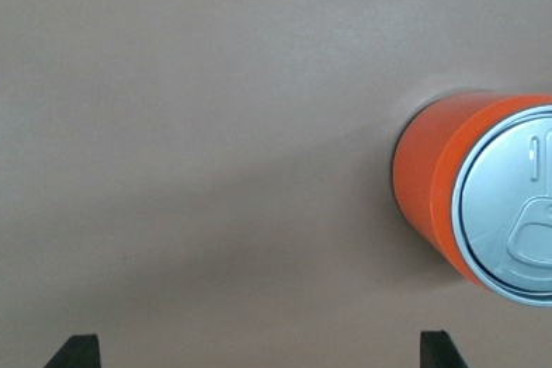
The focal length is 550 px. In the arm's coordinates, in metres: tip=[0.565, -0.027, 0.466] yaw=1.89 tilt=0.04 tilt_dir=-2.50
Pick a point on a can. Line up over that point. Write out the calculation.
Can: at (528, 188)
Going straight down, the gripper lands at: (288, 161)
Offset right in the image ≈ 0.196 m
Offset up in the image ≈ -0.002 m
Image right, in the arm's axes = (cos(yaw), sin(yaw)) = (cos(1.89), sin(1.89)) = (-0.314, 0.949)
Image up, in the arm's axes = (-sin(yaw), cos(yaw)) = (-0.949, -0.314)
Move = offset right * image right + offset up * image up = 0.196 * (-0.314, 0.949) + (-0.002) * (-0.949, -0.314) = (-0.060, 0.187) m
Target = tip + move = (0.565, -0.027) + (-0.060, 0.187) = (0.505, 0.160) m
Distance to move = sqrt((-0.060)^2 + 0.187^2) = 0.196 m
Lined up to begin with (within 0.02 m)? 0.196 >= 0.02, so no
